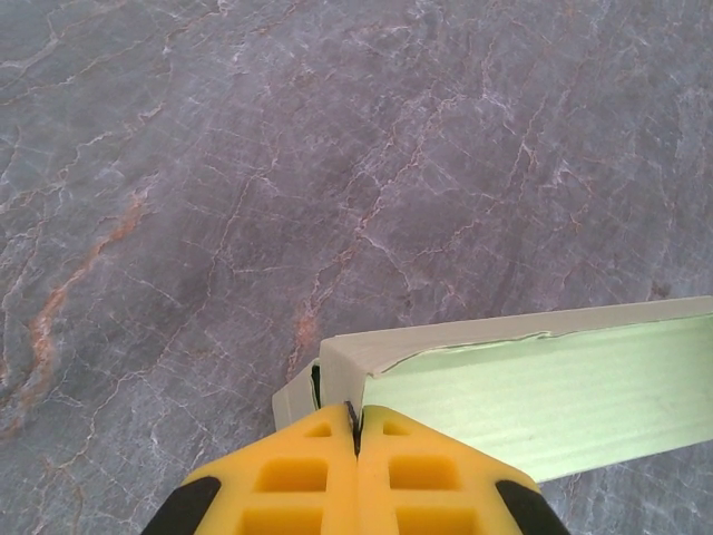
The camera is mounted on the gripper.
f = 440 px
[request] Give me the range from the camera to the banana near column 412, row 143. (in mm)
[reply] Banana not found
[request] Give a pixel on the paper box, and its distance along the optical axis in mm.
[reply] column 535, row 390, 117 millimeters
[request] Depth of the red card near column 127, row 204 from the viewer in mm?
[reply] Red card not visible
